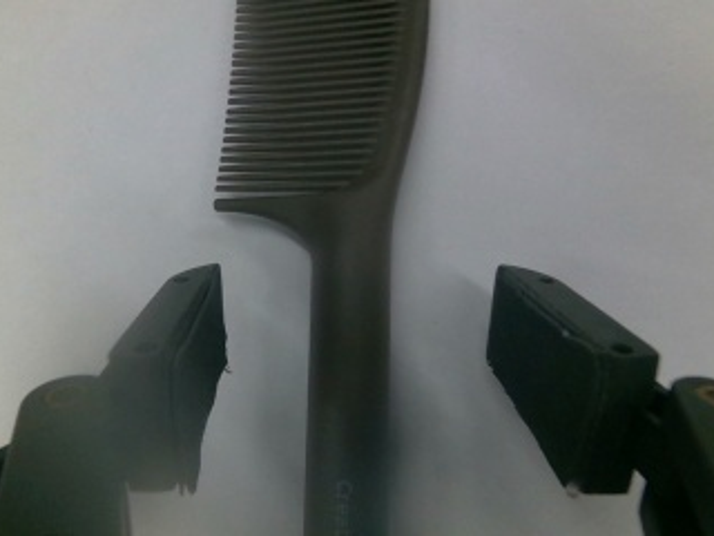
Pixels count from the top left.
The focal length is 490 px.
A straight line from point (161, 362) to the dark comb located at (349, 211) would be 63 mm long.
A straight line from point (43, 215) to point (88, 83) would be 40 mm long.
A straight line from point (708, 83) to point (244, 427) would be 143 mm long.
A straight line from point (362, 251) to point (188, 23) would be 84 mm long.
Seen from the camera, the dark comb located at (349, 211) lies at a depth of 117 mm.
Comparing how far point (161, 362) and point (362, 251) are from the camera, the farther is point (362, 251).
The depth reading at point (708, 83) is 124 mm.
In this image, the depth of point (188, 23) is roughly 133 mm.
